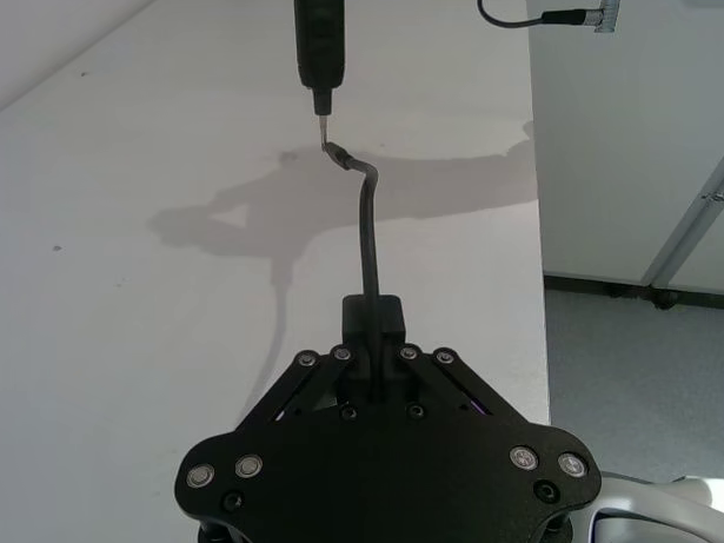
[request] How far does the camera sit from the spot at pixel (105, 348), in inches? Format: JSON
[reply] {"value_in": 11.5}
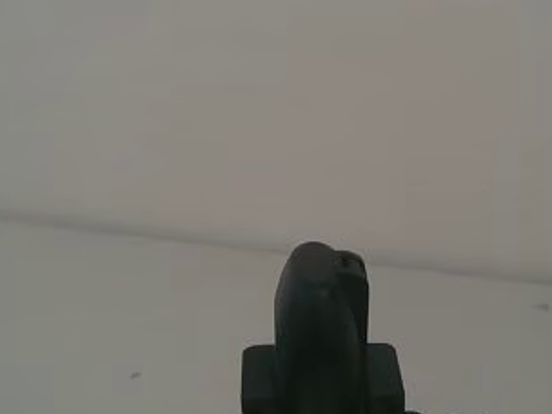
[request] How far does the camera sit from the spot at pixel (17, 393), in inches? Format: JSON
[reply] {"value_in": 16.2}
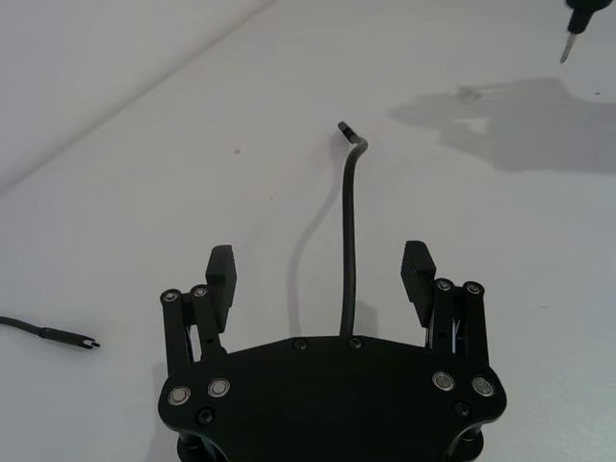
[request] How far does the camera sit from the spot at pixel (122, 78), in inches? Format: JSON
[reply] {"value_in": 16.0}
